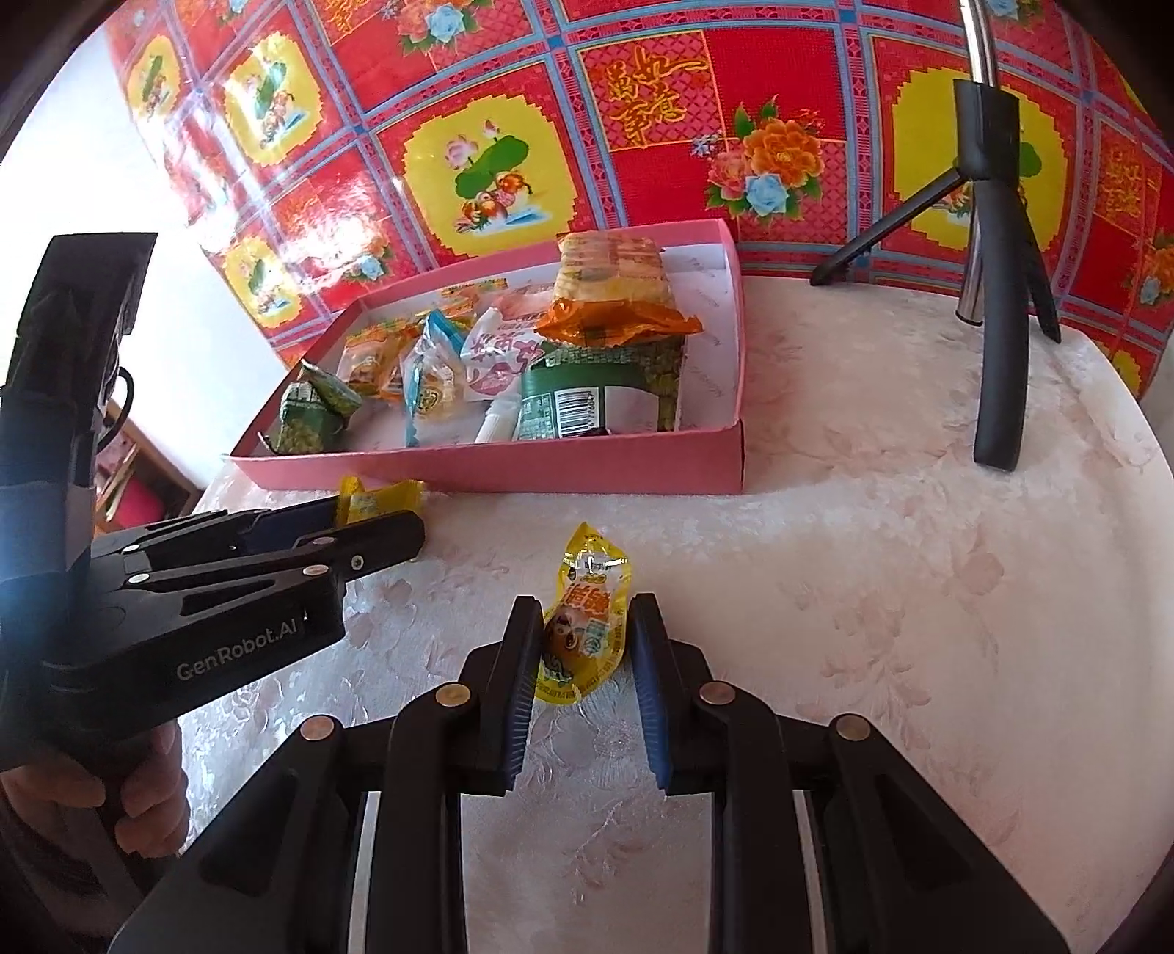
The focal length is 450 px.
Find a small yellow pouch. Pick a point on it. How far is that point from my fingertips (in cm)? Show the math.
Where the fingertips would meet: at (592, 614), depth: about 12.9 cm
Small yellow pouch: at (583, 631), depth: about 10.9 cm
Forward = object depth - fingertip depth = 10.9 - 12.9 = -2.0 cm
Right of the fingertips: about -0.2 cm
Down from the fingertips: about -0.1 cm
Straight-line distance = sqrt(forward^2 + right^2 + down^2) = sqrt((-2.0)^2 + (-0.2)^2 + (-0.1)^2) = 2.0 cm
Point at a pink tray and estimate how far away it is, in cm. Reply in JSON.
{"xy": [513, 470], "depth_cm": 15.4}
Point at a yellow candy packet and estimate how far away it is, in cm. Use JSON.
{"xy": [378, 499], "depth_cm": 16.3}
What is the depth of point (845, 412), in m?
0.15
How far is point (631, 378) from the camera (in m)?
0.14
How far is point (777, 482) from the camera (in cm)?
14.3
